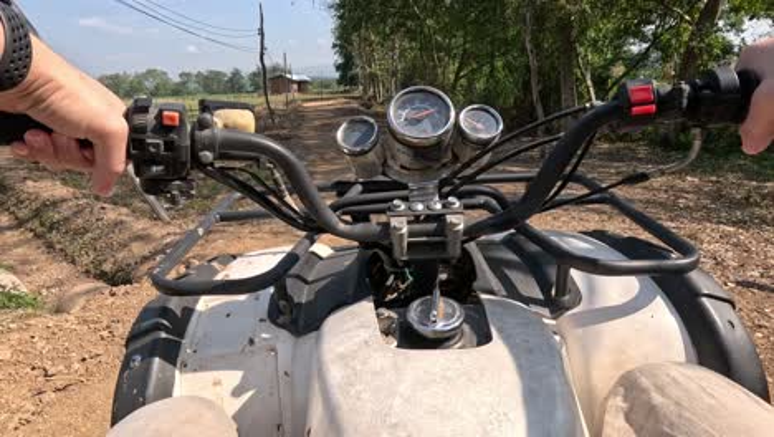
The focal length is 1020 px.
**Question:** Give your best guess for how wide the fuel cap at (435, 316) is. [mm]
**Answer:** 58 mm

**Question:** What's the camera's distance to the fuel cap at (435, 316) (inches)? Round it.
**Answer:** 46 in

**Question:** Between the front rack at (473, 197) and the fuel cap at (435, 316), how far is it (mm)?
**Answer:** 321 mm

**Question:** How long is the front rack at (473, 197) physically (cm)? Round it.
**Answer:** 71 cm

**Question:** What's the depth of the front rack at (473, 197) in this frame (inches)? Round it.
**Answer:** 57 in

